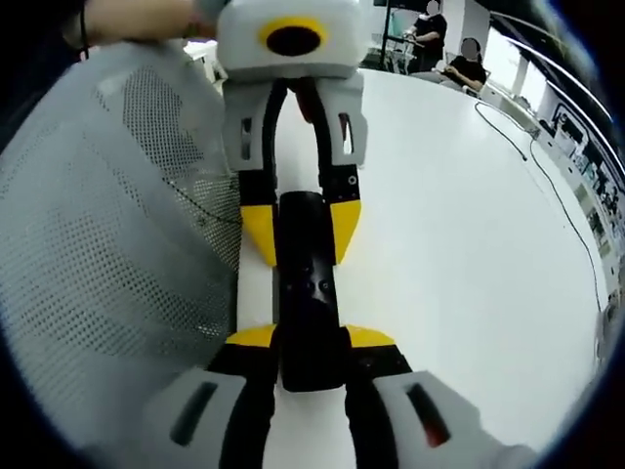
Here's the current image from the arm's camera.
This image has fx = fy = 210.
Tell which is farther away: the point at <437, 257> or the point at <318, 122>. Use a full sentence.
Comparing the point at <318, 122> and the point at <437, 257>, the more distant object is the point at <437, 257>.

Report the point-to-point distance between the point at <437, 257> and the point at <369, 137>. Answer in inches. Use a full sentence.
From the point at <437, 257> to the point at <369, 137> it is 7.4 inches.

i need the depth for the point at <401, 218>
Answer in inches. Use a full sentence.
The photo places the point at <401, 218> at a depth of 7.1 inches.

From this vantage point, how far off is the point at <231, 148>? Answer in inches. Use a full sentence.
The depth of the point at <231, 148> is 4.2 inches.

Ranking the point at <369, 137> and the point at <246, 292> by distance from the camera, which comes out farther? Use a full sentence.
Measured from the camera, the farther of the point at <369, 137> and the point at <246, 292> is the point at <369, 137>.

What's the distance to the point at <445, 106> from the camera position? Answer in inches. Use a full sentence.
The camera sees the point at <445, 106> at a depth of 14.7 inches.

